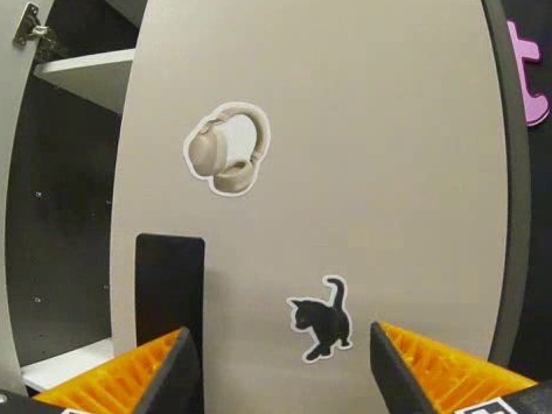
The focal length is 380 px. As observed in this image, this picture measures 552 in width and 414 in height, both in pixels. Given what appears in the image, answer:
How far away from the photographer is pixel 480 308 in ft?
0.72

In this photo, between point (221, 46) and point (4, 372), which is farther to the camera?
point (4, 372)

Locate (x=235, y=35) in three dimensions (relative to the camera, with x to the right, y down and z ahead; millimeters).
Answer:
(-29, -136, 235)

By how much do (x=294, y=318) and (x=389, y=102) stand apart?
17.3 centimetres

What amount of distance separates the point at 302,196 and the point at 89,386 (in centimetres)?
17.3

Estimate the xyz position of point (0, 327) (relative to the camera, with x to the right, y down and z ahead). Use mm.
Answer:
(-327, 182, 338)

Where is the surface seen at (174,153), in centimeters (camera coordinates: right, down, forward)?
(-6.8, -3.9, 24.0)

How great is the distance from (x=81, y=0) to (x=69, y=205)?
33.2 centimetres

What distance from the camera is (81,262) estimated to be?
1.674ft

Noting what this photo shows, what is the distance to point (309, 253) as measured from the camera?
0.23 m

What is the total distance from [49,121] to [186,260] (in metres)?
0.35

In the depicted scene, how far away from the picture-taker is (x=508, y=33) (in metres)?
0.22

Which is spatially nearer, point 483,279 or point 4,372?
point 483,279

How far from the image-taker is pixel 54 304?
0.45m

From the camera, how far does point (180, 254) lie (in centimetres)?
21.4

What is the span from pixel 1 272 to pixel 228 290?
308mm

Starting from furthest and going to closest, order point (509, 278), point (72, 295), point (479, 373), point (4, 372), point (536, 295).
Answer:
point (536, 295) > point (72, 295) > point (4, 372) > point (509, 278) > point (479, 373)

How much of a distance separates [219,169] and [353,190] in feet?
0.28

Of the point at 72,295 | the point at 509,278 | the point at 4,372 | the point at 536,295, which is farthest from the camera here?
the point at 536,295

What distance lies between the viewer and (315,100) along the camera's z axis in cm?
23.2

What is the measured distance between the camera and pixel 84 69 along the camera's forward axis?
0.35 metres

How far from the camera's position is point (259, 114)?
9.25 inches

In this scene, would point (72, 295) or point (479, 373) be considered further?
point (72, 295)
